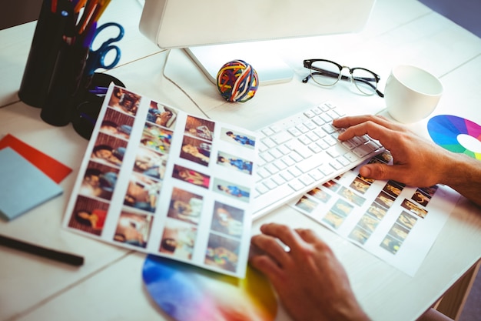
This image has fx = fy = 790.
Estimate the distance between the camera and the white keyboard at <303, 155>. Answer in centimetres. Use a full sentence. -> Seen from the camera, the white keyboard at <303, 155> lies at a depth of 115.3 cm.
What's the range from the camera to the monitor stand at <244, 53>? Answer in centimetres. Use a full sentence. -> From the lens, the monitor stand at <244, 53> is about 130.1 cm away.
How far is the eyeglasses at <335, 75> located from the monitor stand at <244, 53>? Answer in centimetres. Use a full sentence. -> The distance of the eyeglasses at <335, 75> from the monitor stand at <244, 53> is about 16.6 cm.
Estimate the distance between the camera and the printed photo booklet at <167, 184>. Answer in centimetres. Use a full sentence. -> From where the picture was taken, the printed photo booklet at <167, 184> is about 102.6 cm away.
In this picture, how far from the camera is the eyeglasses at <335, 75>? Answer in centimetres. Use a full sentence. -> The range from the camera to the eyeglasses at <335, 75> is 135.1 cm.
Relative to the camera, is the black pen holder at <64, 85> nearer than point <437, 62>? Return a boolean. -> True
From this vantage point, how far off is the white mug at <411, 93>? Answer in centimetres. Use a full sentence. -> The range from the camera to the white mug at <411, 93> is 125.2 cm.
